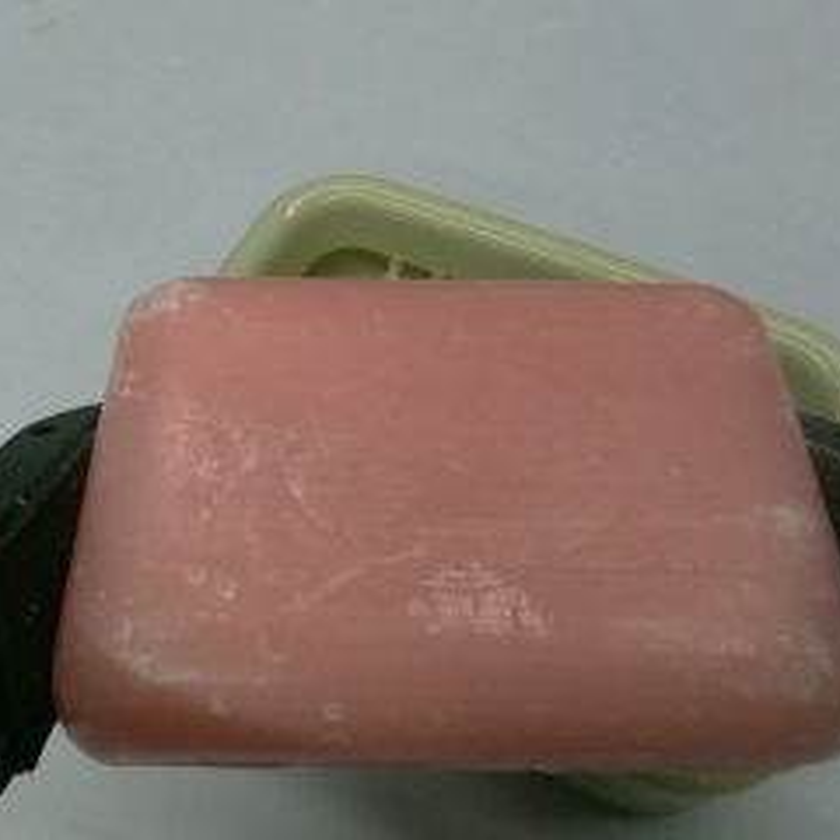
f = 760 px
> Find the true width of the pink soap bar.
It measures about 0.049 metres.
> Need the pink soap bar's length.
It measures roughly 0.071 metres.
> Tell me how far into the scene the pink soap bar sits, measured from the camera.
0.070 metres from the camera.
